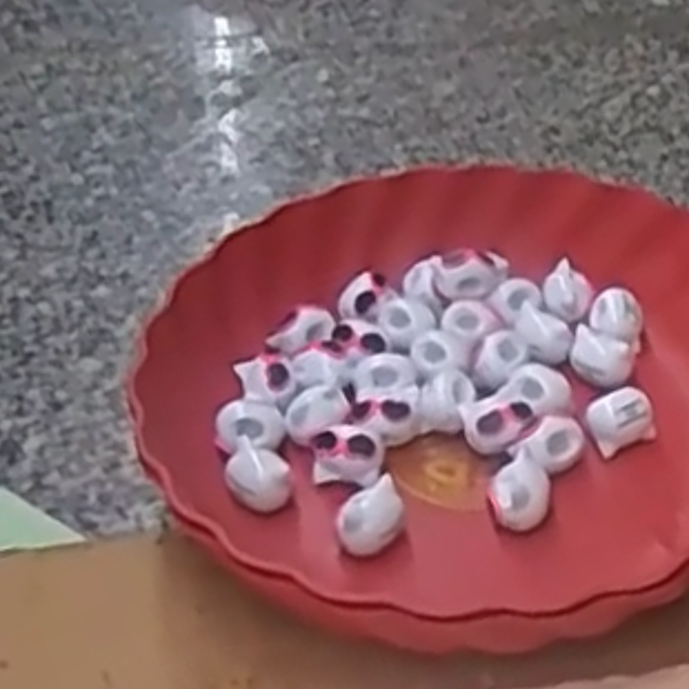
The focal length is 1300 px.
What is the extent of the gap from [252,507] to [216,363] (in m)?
0.063

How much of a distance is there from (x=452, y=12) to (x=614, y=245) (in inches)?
10.78

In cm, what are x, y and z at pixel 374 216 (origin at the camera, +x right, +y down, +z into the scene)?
(1.3, -5.5, 55.7)

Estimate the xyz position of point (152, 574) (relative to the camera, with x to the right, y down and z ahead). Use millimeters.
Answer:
(-66, 79, 471)

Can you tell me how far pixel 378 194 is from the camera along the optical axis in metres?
0.559

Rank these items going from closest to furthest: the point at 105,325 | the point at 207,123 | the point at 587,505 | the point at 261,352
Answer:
the point at 587,505, the point at 261,352, the point at 105,325, the point at 207,123

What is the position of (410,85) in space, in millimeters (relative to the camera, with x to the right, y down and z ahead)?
(36, -141, 704)

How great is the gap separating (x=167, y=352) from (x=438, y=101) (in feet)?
0.874

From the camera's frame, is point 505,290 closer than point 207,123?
Yes

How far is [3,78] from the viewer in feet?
2.374

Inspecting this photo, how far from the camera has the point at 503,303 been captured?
0.535 metres

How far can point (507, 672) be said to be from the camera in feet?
1.415

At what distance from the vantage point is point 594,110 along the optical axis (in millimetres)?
677

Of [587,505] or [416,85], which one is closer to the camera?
[587,505]

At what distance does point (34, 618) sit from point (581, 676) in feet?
0.602

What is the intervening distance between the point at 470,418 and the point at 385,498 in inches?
2.02

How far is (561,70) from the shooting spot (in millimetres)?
709

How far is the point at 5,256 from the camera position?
2.003ft

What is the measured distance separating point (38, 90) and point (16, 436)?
0.254 m

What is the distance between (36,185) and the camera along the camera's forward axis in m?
0.645

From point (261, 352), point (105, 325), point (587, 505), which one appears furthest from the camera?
point (105, 325)

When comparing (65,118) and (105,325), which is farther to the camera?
(65,118)

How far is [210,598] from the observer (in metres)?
0.462
